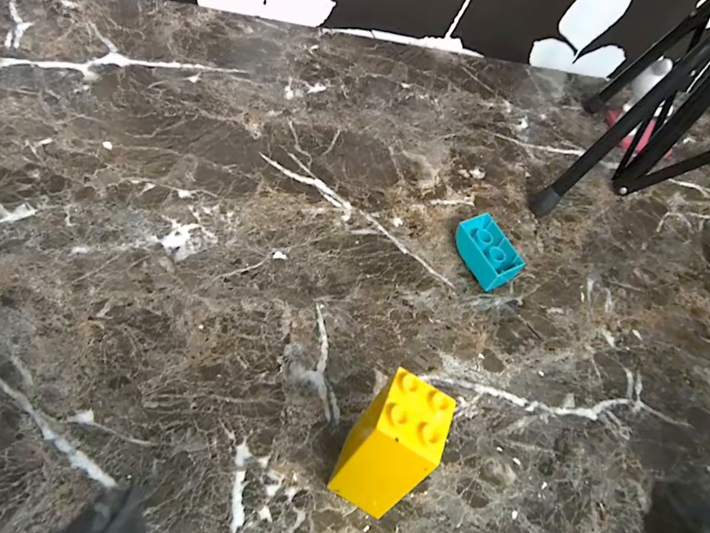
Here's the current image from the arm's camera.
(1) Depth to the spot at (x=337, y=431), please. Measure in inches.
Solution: The spot at (x=337, y=431) sits about 13.6in away.
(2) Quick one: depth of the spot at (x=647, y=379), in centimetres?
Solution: 44.5cm, roughly.
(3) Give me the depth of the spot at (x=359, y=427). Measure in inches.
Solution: Its depth is about 12.3in.
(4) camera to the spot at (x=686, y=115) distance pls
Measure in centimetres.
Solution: It's about 48.2cm away.
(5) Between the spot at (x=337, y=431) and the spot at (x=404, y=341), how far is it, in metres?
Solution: Roughly 0.075m.
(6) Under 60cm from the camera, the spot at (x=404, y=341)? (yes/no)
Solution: Yes.
